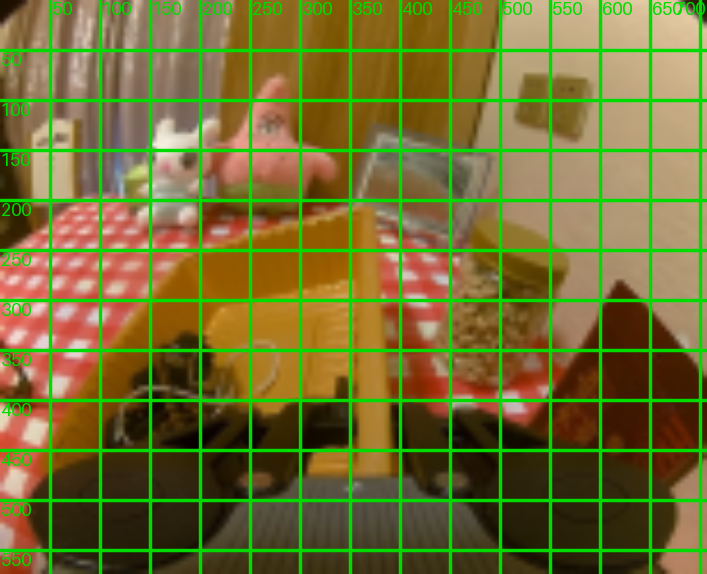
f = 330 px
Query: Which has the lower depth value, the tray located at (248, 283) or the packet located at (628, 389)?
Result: The packet.
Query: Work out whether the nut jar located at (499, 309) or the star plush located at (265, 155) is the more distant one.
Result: The star plush.
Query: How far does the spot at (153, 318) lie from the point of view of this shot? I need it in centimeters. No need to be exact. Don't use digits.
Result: Twenty-two centimetres.
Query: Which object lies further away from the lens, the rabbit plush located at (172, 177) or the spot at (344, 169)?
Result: The spot at (344, 169).
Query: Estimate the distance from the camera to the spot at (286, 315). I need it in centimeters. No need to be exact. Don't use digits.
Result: Twenty-six centimetres.
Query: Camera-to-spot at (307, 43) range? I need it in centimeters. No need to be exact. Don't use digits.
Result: Forty-four centimetres.
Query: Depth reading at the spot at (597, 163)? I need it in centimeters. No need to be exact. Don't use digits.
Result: Twenty-seven centimetres.
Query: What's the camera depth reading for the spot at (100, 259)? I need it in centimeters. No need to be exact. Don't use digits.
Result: Thirty-seven centimetres.
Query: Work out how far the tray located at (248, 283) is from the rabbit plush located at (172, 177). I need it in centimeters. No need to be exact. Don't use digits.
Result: Twenty-eight centimetres.
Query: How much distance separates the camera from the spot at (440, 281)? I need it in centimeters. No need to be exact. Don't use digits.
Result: Forty-four centimetres.
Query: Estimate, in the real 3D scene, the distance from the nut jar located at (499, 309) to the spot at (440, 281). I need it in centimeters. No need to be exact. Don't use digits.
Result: Nineteen centimetres.
